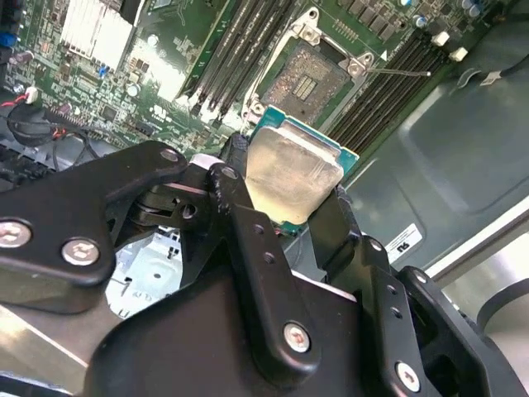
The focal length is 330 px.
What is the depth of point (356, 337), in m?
0.079
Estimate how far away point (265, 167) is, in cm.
14.1
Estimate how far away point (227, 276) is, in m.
0.077
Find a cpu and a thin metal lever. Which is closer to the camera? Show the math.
Cpu: pixel (293, 169), depth ~ 14.0 cm
Thin metal lever: pixel (402, 72), depth ~ 26.4 cm
Compare the depths: 14.0 < 26.4
Closer to the camera: cpu
